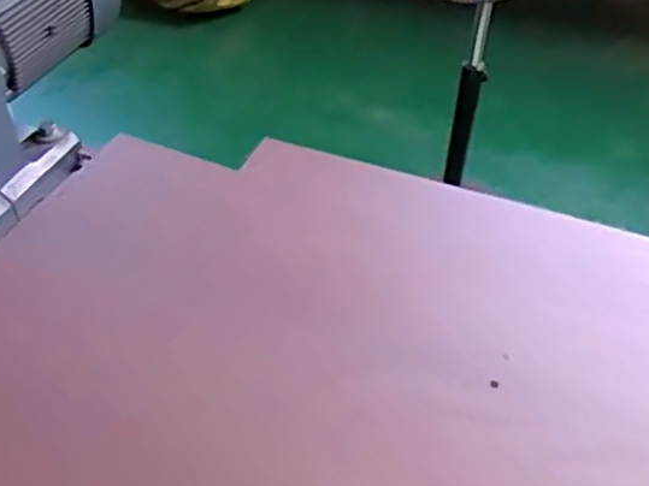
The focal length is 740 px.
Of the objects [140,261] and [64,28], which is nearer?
[140,261]

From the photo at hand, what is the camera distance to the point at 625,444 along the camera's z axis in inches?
23.29

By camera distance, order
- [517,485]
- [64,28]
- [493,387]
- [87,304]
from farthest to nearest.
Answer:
[64,28]
[87,304]
[493,387]
[517,485]

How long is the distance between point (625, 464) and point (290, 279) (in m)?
0.43

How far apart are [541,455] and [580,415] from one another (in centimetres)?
4.9

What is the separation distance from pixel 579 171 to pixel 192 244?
5.550 ft

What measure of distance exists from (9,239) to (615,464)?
2.066 ft

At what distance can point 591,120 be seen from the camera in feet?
7.51

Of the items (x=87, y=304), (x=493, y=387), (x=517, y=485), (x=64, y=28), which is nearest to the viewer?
(x=517, y=485)

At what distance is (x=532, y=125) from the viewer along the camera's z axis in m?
2.36

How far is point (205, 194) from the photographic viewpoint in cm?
87.0

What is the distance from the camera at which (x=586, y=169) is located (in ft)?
7.50

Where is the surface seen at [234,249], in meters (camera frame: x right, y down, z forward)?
(-0.110, 0.008, 0.887)

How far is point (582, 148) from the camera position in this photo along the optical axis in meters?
2.29

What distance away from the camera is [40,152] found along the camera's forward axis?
1393 millimetres

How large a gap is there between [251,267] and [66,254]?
0.22m

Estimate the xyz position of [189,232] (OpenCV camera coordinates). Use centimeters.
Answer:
(-16.2, -1.2, 87.5)

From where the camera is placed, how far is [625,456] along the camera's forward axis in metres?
0.58

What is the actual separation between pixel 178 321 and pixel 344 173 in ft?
0.88

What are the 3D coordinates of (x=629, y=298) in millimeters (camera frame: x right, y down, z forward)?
(271, 50, 713)

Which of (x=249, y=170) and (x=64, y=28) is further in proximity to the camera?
(x=64, y=28)

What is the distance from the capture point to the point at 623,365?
64.3cm

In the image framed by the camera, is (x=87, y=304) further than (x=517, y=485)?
Yes
